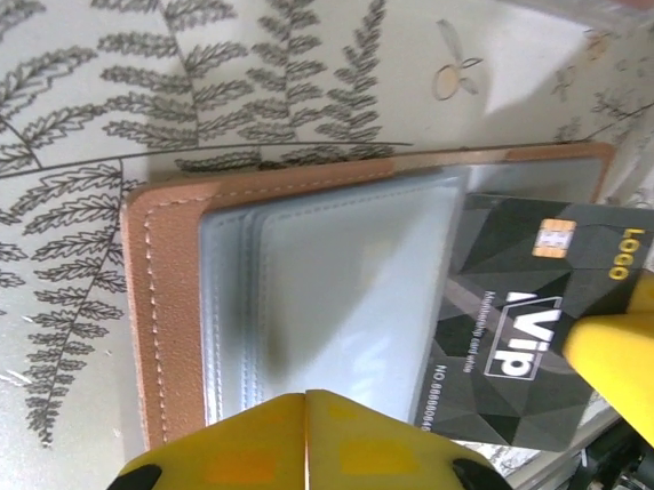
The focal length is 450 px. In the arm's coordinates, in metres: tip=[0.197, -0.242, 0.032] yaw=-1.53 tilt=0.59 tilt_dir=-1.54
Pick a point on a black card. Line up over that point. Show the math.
Black card: at (523, 319)
Spot straight below the gripper: (277, 382)
Offset right in the picture: about 0.074 m
Offset up in the picture: about -0.004 m
Picture right, in the arm's axes = (cos(yaw), sin(yaw)) = (cos(-1.53), sin(-1.53)) = (0.041, -0.999)
Picture up, in the arm's axes = (-sin(yaw), cos(yaw)) = (0.999, 0.041)
Move = offset right * picture right + offset up * picture up = 0.074 * (0.041, -0.999) + (-0.004) * (0.999, 0.041) = (-0.001, -0.074) m
New position = tip + move = (0.197, -0.242) + (-0.001, -0.074) = (0.196, -0.316) m
Distance to move = sqrt((-0.001)^2 + (-0.074)^2) = 0.074 m
Already lined up (within 0.02 m)? 0.074 >= 0.02, so no
